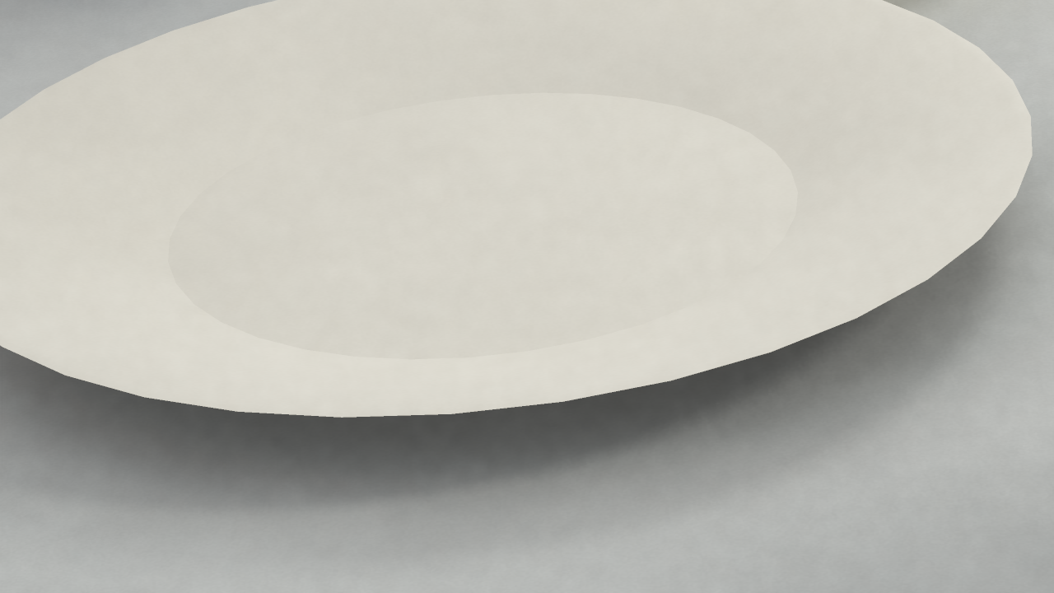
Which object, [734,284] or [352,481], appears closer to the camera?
[352,481]

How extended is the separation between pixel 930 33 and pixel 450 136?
117mm

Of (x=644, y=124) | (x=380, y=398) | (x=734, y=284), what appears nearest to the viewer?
(x=380, y=398)

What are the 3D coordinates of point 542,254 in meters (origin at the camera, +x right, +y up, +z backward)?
(0.003, 0.009, -0.786)

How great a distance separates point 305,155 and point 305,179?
1.4 cm

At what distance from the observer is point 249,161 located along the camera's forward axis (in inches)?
33.43

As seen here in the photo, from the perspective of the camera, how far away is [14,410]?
74.9 centimetres

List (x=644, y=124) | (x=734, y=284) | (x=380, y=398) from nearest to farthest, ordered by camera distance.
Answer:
1. (x=380, y=398)
2. (x=734, y=284)
3. (x=644, y=124)

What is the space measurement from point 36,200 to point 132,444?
10.6 centimetres

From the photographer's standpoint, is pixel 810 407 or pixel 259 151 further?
pixel 259 151

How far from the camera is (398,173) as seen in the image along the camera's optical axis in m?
0.83

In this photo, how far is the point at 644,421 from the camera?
0.72 m

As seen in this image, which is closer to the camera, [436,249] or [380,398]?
[380,398]

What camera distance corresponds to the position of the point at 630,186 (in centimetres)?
81.5

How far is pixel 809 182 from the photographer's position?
80.6 cm

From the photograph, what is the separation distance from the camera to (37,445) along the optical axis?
0.73 metres

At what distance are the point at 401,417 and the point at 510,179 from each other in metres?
0.11

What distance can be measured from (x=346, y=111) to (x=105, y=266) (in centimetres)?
10.1

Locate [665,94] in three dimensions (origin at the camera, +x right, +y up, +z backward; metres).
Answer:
(0.034, 0.049, -0.860)

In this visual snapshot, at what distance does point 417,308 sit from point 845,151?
0.369 ft

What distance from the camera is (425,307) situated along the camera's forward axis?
2.516 feet

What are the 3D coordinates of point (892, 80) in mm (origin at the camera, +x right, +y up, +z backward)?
(86, 51, -833)

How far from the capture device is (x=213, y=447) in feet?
2.38
